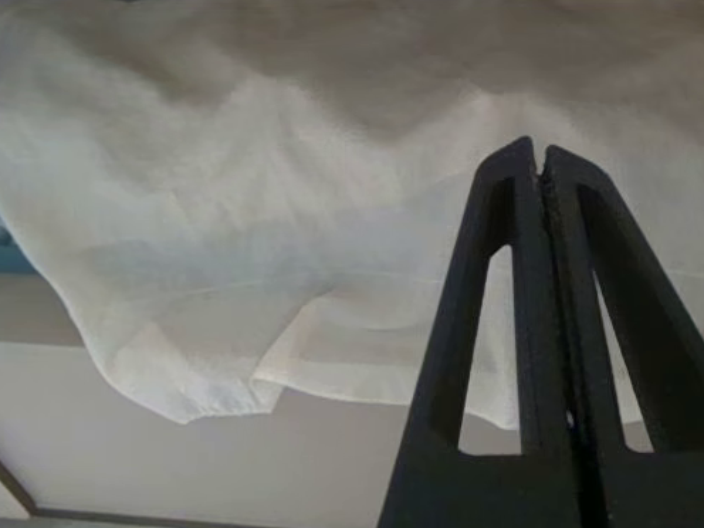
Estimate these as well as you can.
Q: please estimate depth for the cloth at pixel column 345, row 175
A: 78.5 centimeters.
Q: Let me know the depth of the surface at column 105, row 112.
A: 85.4 centimeters.
Q: Report the depth value at the surface at column 90, row 46.
A: 87.0 centimeters.
Q: Distance, the surface at column 105, row 112 to the cloth at pixel column 345, row 175?
A: 23.3 centimeters.
Q: Could you work out the distance between the surface at column 186, row 287 and the surface at column 110, row 13?
A: 26.5 centimeters.
